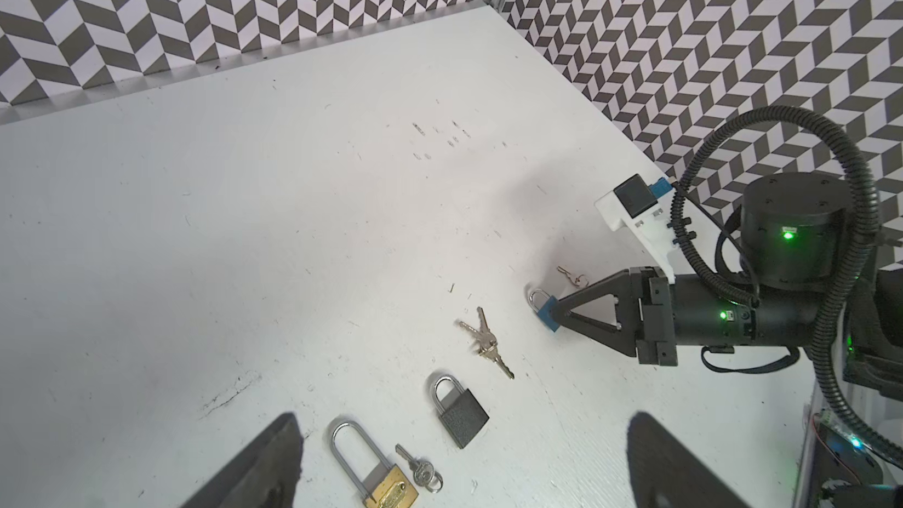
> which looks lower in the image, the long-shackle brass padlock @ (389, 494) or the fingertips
the long-shackle brass padlock @ (389, 494)
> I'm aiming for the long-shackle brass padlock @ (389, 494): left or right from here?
left
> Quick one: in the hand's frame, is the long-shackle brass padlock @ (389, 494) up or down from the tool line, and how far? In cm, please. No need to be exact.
down by 18
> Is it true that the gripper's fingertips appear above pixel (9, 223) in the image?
no
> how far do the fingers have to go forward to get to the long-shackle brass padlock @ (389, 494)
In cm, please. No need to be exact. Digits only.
9
